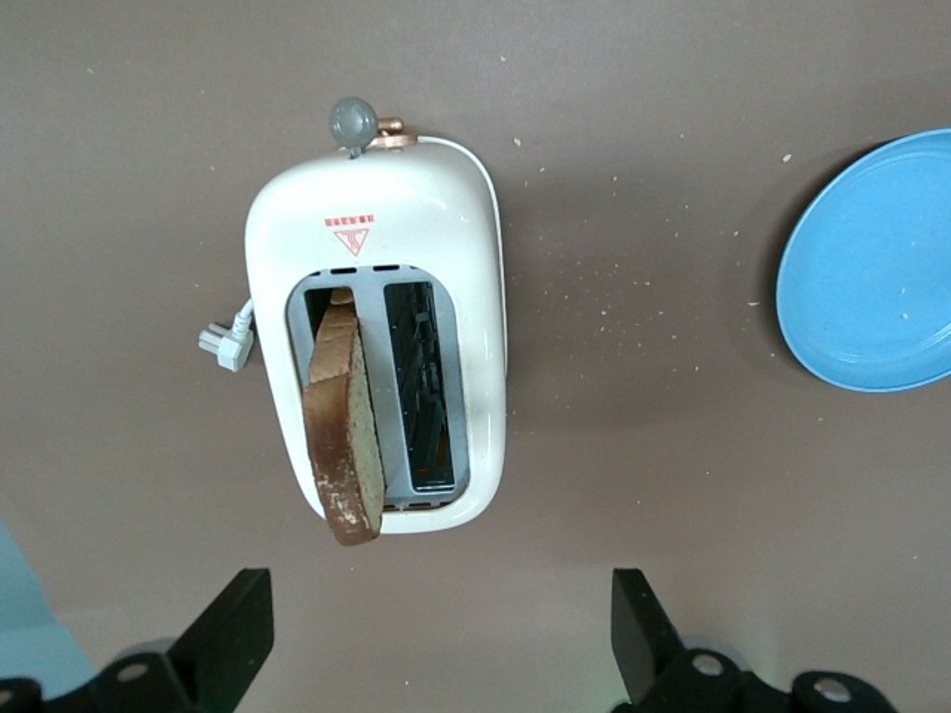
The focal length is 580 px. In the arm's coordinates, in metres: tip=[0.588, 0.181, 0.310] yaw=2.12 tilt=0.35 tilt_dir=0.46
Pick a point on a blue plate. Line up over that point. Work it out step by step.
Blue plate: at (875, 268)
Going straight down, the gripper lands at: (469, 356)
Error right in the picture ~ 0.308 m
Error up in the picture ~ 0.001 m
Picture right, in the arm's axes = (cos(yaw), sin(yaw)) = (cos(2.12), sin(2.12)) = (-0.522, 0.853)
Picture up, in the arm's axes = (-sin(yaw), cos(yaw)) = (-0.853, -0.522)
Move = error right * picture right + error up * picture up = 0.308 * (-0.522, 0.853) + 0.001 * (-0.853, -0.522) = (-0.162, 0.262) m
Target = tip + move = (0.588, 0.181) + (-0.162, 0.262) = (0.426, 0.443) m
Distance to move = sqrt((-0.162)**2 + 0.262**2) = 0.308 m
Lined up before the move (within 0.02 m)? 0.308 >= 0.02, so no
